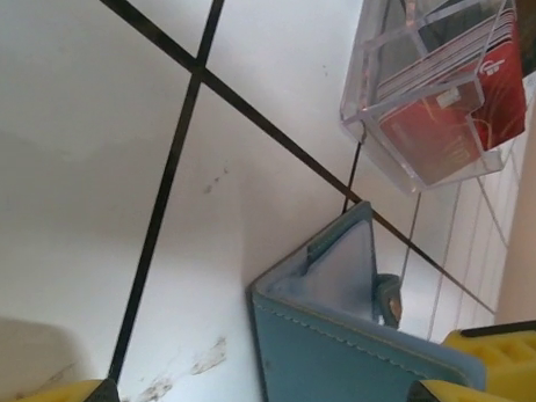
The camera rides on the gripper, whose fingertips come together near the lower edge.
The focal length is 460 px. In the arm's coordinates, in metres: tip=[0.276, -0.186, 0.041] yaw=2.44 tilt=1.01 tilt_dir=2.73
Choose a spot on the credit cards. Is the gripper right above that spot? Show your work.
Credit cards: at (455, 116)
Spot straight below the gripper: (150, 359)
Gap right in the image ≈ 0.130 m
Gap up in the image ≈ 0.060 m
Image right, in the arm's axes = (cos(yaw), sin(yaw)) = (cos(2.44), sin(2.44)) = (-0.764, 0.645)
Image up, in the arm's axes = (-sin(yaw), cos(yaw)) = (-0.645, -0.764)
Move = gap right × image right + gap up × image up = 0.130 × (-0.764, 0.645) + 0.060 × (-0.645, -0.764) = (-0.138, 0.038) m
Target = tip + move = (0.276, -0.186) + (-0.138, 0.038) = (0.138, -0.148) m
Distance to move = √((-0.138)² + 0.038²) = 0.143 m
Lined up (within 0.02 m)? 0.143 ≥ 0.02, so no
